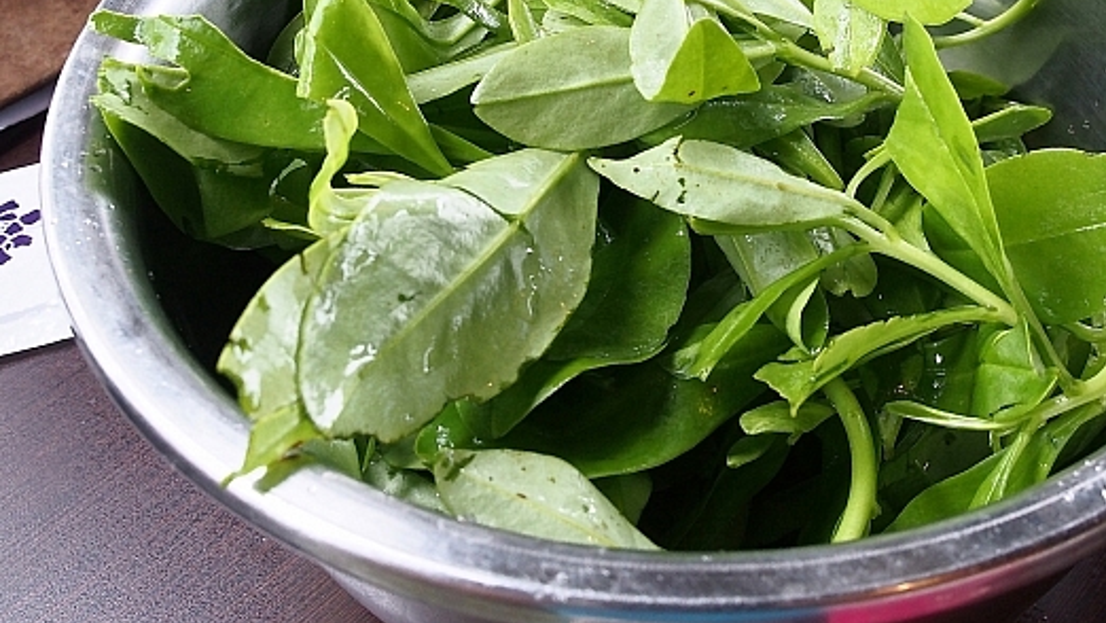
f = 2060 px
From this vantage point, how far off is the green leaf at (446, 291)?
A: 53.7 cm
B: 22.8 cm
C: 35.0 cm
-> C
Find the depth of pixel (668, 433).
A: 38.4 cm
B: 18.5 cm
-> A
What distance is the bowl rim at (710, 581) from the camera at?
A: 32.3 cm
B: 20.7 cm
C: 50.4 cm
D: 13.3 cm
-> A
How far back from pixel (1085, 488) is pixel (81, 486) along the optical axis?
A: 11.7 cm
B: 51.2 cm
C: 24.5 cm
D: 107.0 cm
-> A
